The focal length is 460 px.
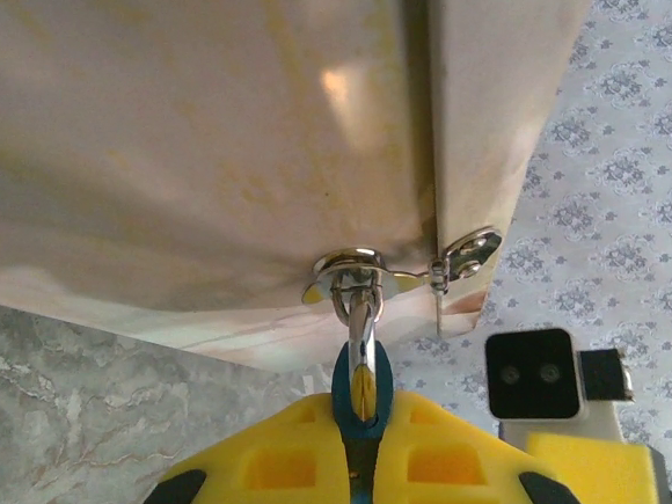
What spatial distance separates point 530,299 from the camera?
61.8 cm

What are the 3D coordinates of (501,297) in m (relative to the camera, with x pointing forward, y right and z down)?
(0.626, 0.231, 0.063)

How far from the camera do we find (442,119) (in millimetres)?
55

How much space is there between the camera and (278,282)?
100 mm

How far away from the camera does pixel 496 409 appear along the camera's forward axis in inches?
8.26

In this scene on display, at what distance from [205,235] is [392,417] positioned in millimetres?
45

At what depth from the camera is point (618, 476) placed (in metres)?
0.114

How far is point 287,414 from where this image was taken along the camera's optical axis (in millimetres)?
82

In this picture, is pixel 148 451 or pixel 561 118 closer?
pixel 148 451

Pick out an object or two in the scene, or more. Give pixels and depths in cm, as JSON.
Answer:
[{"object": "blue padlock", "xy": [344, 395], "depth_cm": 8.2}]

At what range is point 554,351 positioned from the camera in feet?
0.678

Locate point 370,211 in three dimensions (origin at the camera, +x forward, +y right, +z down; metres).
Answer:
(0.075, 0.006, -0.007)

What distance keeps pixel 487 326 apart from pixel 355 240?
1.954ft

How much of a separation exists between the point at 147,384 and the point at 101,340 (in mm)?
32

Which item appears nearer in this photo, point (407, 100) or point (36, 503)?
point (407, 100)

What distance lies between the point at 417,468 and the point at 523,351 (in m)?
0.165

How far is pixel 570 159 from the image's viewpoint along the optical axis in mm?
607

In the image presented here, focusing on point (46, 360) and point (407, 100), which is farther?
point (46, 360)
